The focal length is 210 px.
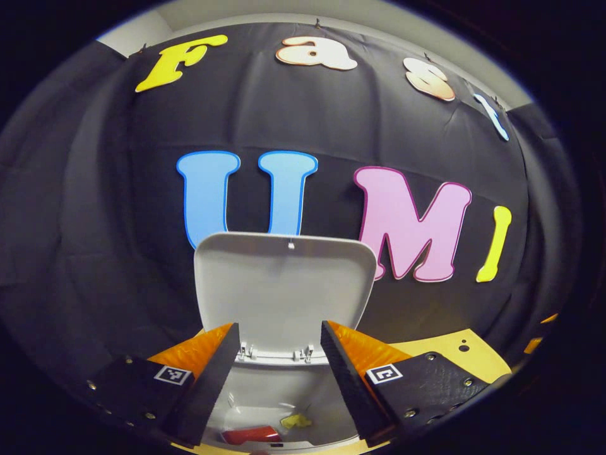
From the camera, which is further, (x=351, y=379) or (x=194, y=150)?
(x=194, y=150)

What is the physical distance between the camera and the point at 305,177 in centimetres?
44.2

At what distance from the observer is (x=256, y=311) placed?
0.206m

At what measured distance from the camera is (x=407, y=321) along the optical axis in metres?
0.522

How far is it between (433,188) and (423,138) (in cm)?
15.3

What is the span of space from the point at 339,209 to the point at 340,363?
0.397 metres

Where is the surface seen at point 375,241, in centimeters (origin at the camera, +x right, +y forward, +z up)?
(17.4, 46.2, -3.7)

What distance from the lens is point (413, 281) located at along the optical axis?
479mm

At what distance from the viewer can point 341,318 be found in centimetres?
21.9

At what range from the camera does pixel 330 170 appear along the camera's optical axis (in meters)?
0.443

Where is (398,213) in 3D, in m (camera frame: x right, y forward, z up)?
(0.229, 0.449, 0.039)

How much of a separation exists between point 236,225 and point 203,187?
12.9cm

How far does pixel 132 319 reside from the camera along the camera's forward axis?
456 mm

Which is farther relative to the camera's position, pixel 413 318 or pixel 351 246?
pixel 413 318

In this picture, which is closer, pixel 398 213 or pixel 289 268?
pixel 289 268

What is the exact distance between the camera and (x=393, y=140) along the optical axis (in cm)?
43.0

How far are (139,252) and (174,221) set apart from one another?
189 millimetres
